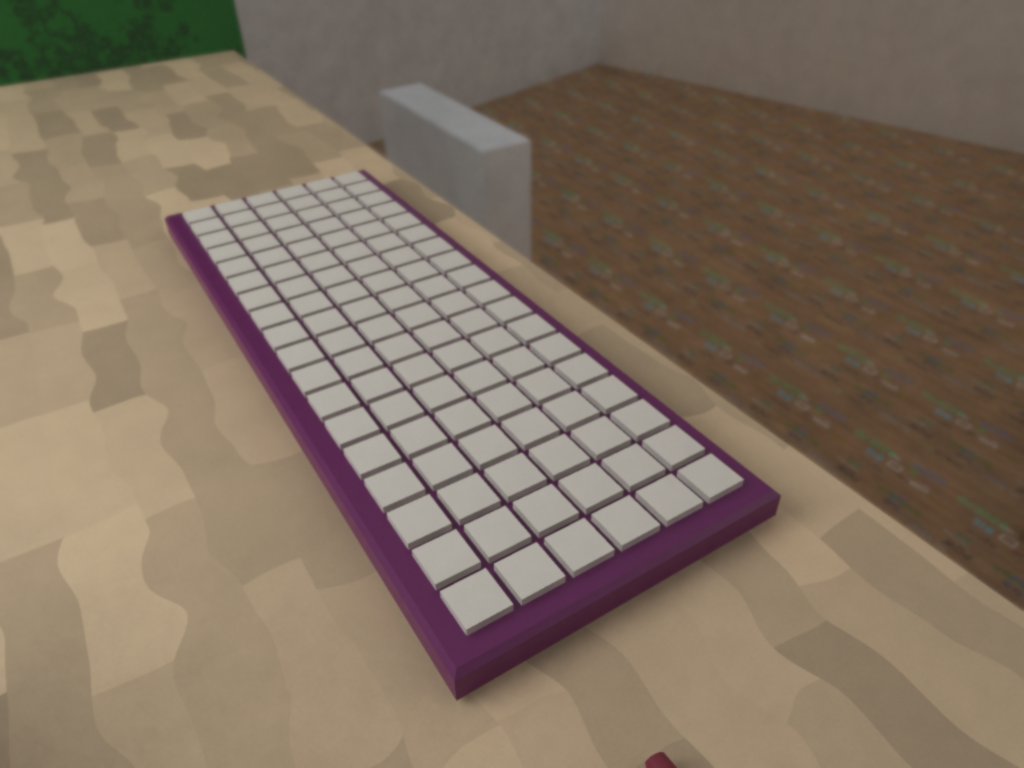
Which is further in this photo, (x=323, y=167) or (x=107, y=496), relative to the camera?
(x=323, y=167)

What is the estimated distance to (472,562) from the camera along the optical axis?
23.7 cm

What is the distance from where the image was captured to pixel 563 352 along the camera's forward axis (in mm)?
327

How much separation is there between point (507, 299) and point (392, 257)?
75 mm

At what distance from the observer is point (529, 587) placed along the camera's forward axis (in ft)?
0.753

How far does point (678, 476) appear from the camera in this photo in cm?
26.9

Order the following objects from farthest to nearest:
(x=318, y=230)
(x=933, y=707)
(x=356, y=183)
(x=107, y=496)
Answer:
(x=356, y=183)
(x=318, y=230)
(x=107, y=496)
(x=933, y=707)

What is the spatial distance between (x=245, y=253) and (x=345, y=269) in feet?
0.197

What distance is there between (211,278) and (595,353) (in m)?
0.204

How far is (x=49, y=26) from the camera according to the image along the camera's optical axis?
0.717 meters

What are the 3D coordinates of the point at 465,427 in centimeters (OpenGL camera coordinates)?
(-1.8, -1.7, -28.9)

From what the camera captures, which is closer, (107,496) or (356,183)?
(107,496)

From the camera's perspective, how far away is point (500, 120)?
3.141 metres

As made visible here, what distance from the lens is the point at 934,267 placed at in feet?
6.901

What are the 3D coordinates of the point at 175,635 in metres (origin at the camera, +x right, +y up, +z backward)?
(-0.105, -0.079, -0.238)

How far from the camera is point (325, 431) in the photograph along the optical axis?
0.962 feet

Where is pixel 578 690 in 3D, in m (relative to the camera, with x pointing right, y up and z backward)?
(0.019, -0.089, -0.221)

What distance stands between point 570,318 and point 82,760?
0.866 feet

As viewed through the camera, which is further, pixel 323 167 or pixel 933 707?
pixel 323 167

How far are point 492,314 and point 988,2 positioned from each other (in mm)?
3083

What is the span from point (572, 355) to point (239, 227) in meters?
0.221

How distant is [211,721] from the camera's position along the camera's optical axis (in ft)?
0.707

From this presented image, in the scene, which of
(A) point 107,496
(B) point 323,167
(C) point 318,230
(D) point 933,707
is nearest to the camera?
(D) point 933,707
